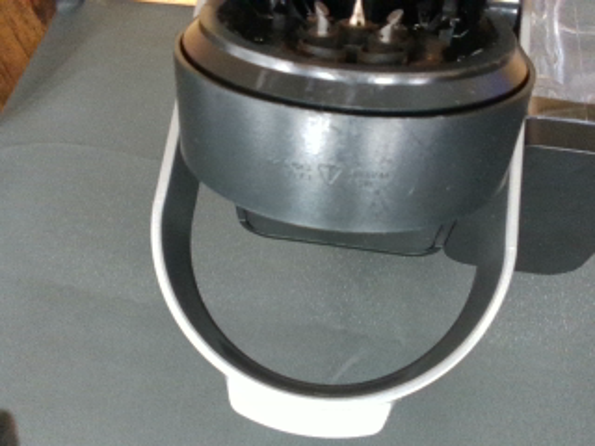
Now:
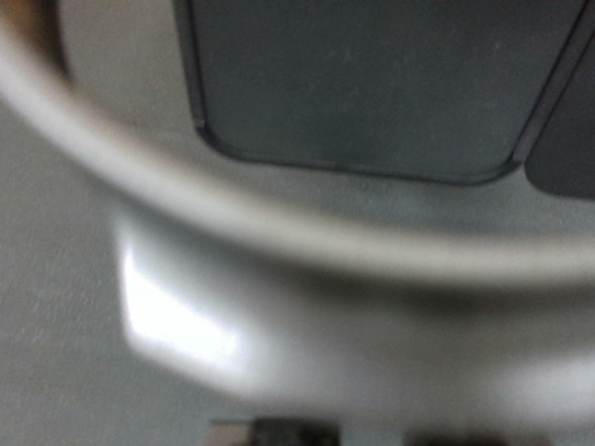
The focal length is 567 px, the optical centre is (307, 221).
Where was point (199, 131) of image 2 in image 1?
[242, 223]
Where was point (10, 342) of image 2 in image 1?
[118, 335]
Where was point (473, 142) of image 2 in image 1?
[409, 237]
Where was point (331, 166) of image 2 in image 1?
[324, 242]
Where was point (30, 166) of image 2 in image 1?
[120, 204]
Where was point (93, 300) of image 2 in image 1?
hidden
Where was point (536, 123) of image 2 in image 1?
[444, 232]
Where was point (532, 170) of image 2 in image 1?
[449, 251]
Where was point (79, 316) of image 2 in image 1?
[161, 317]
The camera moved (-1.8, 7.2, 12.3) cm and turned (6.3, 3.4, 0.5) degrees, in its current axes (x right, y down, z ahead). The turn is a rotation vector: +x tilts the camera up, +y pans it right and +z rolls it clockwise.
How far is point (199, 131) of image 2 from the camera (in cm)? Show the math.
In image 1: (242, 223)
Lens distortion: small
Without the rotation = (242, 223) rotated by (-6.3, -3.4, -0.5) degrees = (207, 287)
Parallax in y = 287 - 131 = 156 px
Pixels from centre = 287 - 221 = 66 px
Depth = (focal length * move down - pixels from centre * move ahead) / parallax = (567 * 7.2 - 66 * 12.3) / 156 = (4082.4 - 811.8) / 156 = 3270.6 / 156 = 21.0 cm
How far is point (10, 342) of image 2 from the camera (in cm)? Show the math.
In image 1: (118, 335)
Lens distortion: small
Without the rotation = (118, 335) rotated by (-6.3, -3.4, -0.5) degrees = (75, 407)
Parallax in x = 75 - 10 = 65 px
Pixels from centre = 75 - 307 = -232 px
Depth = (focal length * move right - pixels from centre * move ahead) / parallax = (567 * (-1.8) - (-232) * 12.3) / 65 = (-1020.6 - (-2853.6)) / 65 = 1833 / 65 = 28.2 cm
